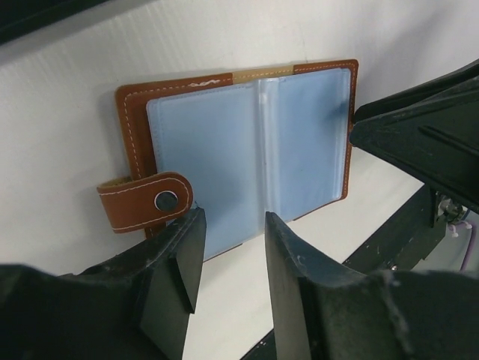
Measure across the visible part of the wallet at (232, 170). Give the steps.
Physical size ≈ 10.0 cm
Edges: (221, 74), (241, 242)
Size in the image = sqrt((241 - 221)^2 + (242 - 74)^2) = 169 px
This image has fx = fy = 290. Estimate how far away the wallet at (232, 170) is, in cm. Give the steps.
Depth = focal length * physical size / size in the image = 290 * 10.0 / 169 = 17.2 cm
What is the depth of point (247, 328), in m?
0.230
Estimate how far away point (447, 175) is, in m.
0.154
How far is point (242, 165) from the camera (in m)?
0.165
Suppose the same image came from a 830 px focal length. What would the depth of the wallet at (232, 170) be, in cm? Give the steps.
Depth = focal length * physical size / size in the image = 830 * 10.0 / 169 = 49.1 cm
